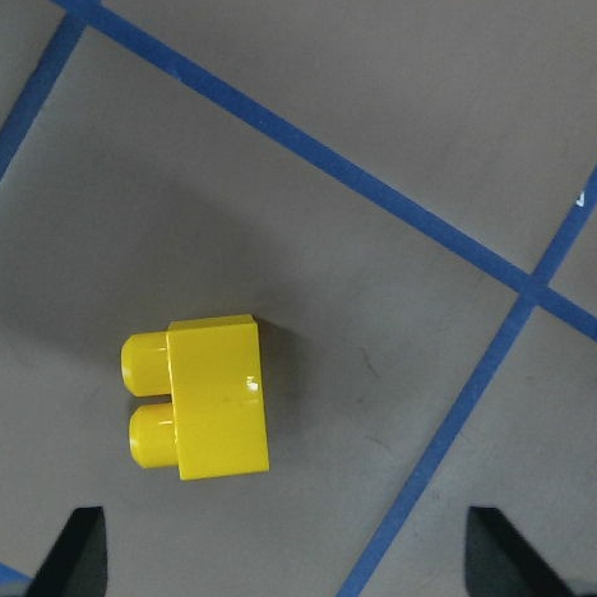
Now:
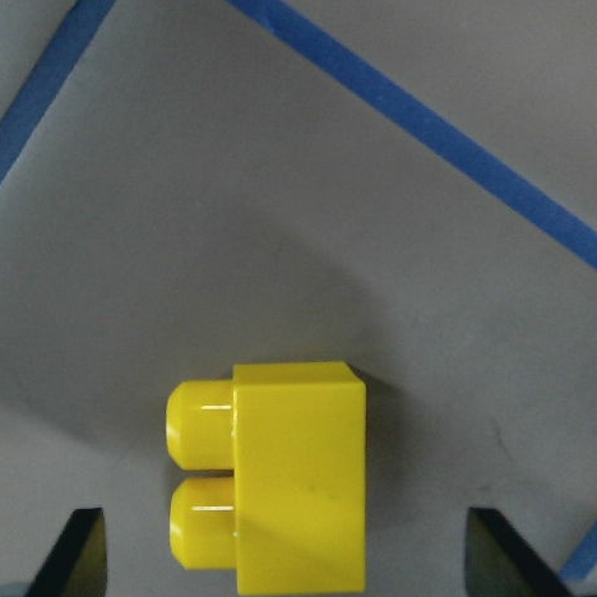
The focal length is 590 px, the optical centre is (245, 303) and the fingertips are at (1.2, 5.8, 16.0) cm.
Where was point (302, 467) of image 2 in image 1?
[219, 385]
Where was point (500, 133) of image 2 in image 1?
[350, 141]
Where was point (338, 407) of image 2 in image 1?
[241, 341]
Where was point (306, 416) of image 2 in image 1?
[220, 349]
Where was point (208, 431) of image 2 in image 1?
[152, 368]
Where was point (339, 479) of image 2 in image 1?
[245, 391]
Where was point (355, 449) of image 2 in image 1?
[255, 369]
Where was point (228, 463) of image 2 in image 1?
[168, 388]
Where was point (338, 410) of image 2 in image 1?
[241, 343]
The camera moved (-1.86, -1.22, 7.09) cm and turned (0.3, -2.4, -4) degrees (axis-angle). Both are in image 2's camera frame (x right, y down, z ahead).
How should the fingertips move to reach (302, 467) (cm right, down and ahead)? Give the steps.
In image 1: (219, 385)
Lens distortion: small
With the camera's turn undone = (219, 385) rotated by (-0.3, 2.4, 4) degrees = (238, 387)
Disparity in y = 387 - 467 = -80 px
Pixels from centre = 387 - 303 = 84 px
Depth = (focal length * move down - pixels from centre * move ahead) / disparity = (590 * (-1.22) - 84 * 7.09) / (-80) = (-719.8 - 595.56) / (-80) = -1315.36 / (-80) = 16.4 cm
Right of the camera = (x - centre x) * depth / focal length = (302 - 245) * 16.4 / 590 = 1.6 cm
Down from the camera = (y - centre y) * depth / focal length = (467 - 303) * 16.4 / 590 = 4.6 cm
Offset = (right, down, depth) - fingertips = (1.6, 4.6, 16.4) - (1.2, 5.8, 16.0) = (0.4, -1.2, 0.4) cm
Between the fingers? maybe
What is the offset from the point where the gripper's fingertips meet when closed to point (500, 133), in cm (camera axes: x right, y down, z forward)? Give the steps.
In image 1: (350, 141)
Lens distortion: small
With the camera's turn undone = (350, 141) rotated by (-0.3, 2.4, 4) degrees = (387, 152)
Disparity in x = 387 - 500 = -113 px
Pixels from centre = 387 - 245 = 142 px
Depth = (focal length * move right - pixels from centre * move ahead) / disparity = (590 * (-1.86) - 142 * 7.09) / (-113) = (-1097.4 - 1006.78) / (-113) = -2104.18 / (-113) = 18.6 cm
Right of the camera = (x - centre x) * depth / focal length = (500 - 245) * 18.6 / 590 = 8.0 cm
Down from the camera = (y - centre y) * depth / focal length = (133 - 303) * 18.6 / 590 = -5.4 cm
Offset = (right, down, depth) - fingertips = (8.0, -5.4, 18.6) - (1.2, 5.8, 16.0) = (6.8, -11.2, 2.6) cm
Between the fingers? no
